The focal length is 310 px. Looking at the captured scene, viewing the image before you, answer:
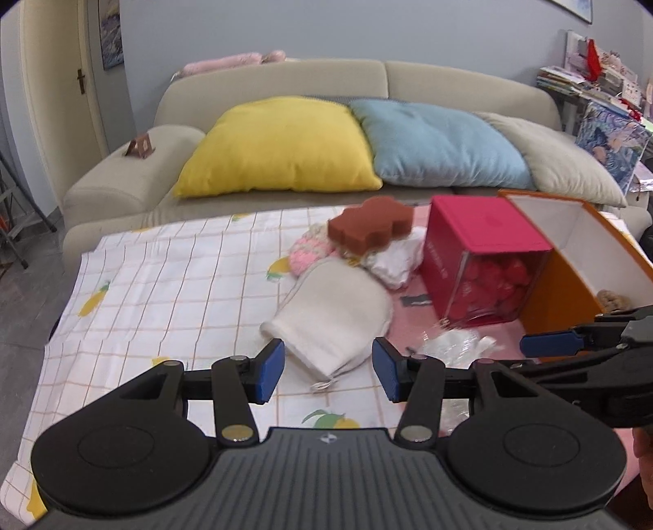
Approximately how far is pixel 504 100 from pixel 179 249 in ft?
4.838

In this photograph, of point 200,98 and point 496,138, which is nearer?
point 496,138

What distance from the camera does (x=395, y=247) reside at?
400 mm

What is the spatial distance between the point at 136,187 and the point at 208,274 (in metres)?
0.441

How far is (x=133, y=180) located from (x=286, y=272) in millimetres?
561

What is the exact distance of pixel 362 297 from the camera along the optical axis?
352mm

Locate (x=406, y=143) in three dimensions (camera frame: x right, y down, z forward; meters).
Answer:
(0.165, -0.271, 0.585)

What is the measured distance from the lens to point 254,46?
106.9 centimetres

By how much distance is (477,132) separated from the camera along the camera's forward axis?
2.097 ft

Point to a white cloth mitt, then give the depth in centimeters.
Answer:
(335, 318), 33.7 centimeters

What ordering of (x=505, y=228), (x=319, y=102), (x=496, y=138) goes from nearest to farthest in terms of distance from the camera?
(x=505, y=228)
(x=496, y=138)
(x=319, y=102)

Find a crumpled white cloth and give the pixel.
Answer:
(396,257)

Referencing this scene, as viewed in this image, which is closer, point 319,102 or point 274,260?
point 274,260

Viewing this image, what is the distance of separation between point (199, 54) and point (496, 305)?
1.516 meters

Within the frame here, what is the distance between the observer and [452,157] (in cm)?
57.5

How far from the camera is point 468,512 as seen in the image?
0.035 m

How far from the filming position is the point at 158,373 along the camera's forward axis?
0.083 m

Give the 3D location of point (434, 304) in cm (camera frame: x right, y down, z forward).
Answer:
(13.4, 4.1, 36.9)

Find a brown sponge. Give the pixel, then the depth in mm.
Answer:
[372, 222], 385 mm

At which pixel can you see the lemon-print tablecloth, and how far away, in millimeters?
[163,285], 412 millimeters

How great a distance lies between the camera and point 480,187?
2.126 feet
